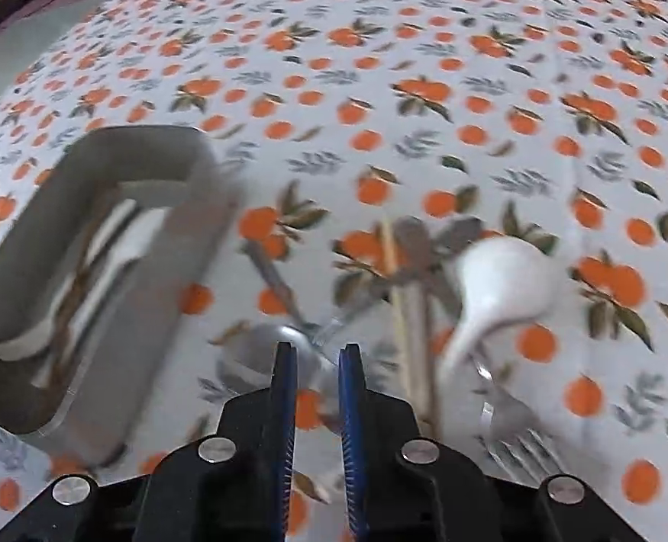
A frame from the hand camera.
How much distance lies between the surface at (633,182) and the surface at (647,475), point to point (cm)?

Approximately 19.4 cm.

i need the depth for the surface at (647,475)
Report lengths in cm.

Looks like 17.3 cm.

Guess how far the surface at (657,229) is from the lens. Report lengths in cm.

Estimated at 24.8 cm.

